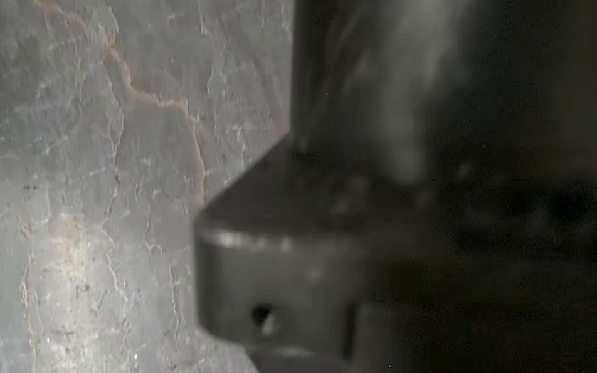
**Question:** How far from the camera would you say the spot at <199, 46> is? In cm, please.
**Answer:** about 29.6 centimeters

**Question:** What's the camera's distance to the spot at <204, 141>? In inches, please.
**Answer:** about 11.0 inches

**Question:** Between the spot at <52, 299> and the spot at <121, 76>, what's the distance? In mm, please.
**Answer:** about 145 millimeters

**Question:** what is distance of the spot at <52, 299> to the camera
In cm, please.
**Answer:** about 24.3 centimeters

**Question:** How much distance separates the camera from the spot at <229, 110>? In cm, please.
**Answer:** about 28.6 centimeters

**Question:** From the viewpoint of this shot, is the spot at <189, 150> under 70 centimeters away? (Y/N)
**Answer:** Y

